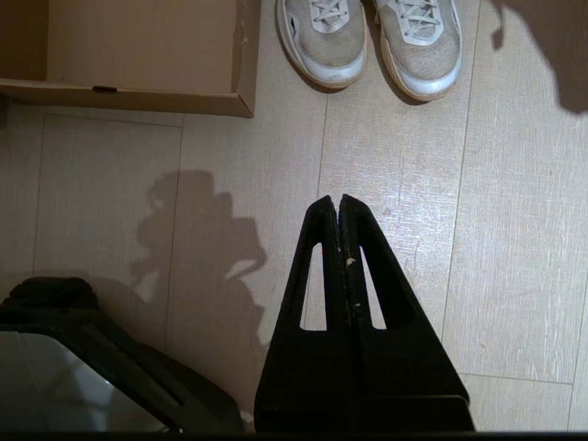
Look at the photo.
Which one is closer up, point 350,168 or point 23,373?
Answer: Point 23,373.
Is the separation between the box at 143,42 and the camera under 37 cm?
Answer: Nope.
What's the camera's distance to the shoes at 419,56?
Answer: 50.4 cm.
Depth of point 227,327 from the viewer?
Answer: 59.2 cm.
